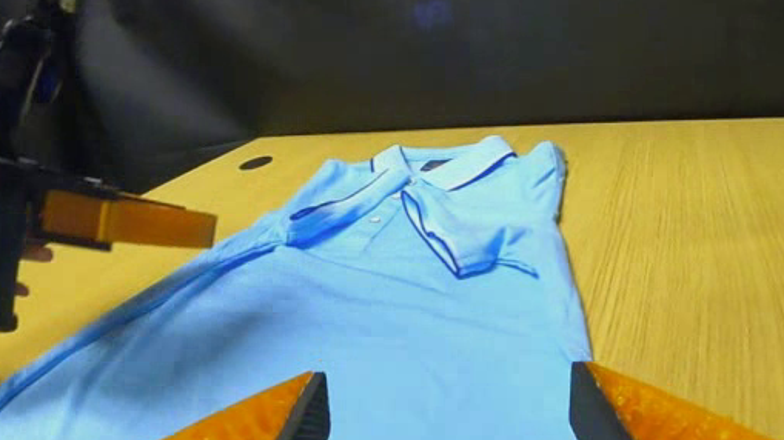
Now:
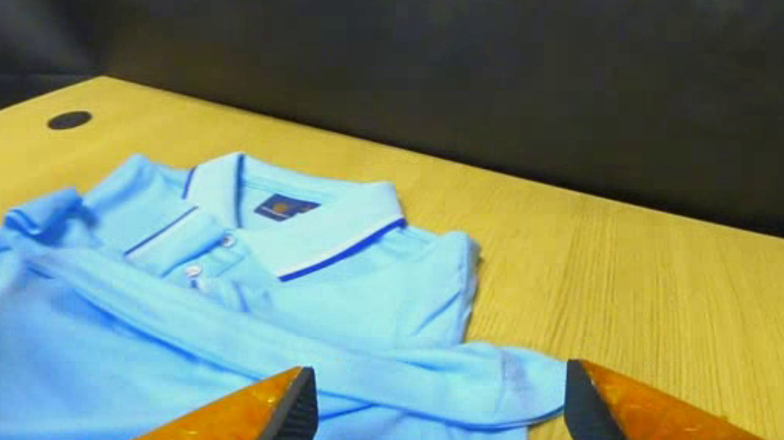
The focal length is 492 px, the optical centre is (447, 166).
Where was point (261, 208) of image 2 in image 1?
[423, 166]
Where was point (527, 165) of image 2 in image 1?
[589, 115]
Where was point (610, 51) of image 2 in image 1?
[614, 25]
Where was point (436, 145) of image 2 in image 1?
[526, 117]
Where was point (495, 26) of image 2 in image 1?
[538, 29]
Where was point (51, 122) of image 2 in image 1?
[242, 166]
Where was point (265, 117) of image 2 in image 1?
[401, 131]
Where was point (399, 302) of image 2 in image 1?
[522, 182]
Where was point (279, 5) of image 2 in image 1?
[395, 48]
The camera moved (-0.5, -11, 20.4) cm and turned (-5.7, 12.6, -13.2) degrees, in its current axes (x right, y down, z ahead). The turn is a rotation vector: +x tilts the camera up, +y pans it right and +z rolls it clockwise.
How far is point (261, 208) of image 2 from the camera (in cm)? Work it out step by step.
Same point in image 1: (423, 166)
Lens distortion: too large to triangulate
Depth ≈ 34.4 cm
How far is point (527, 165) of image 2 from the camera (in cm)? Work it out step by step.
Same point in image 1: (589, 115)
Lens distortion: too large to triangulate
Depth ≈ 44.5 cm
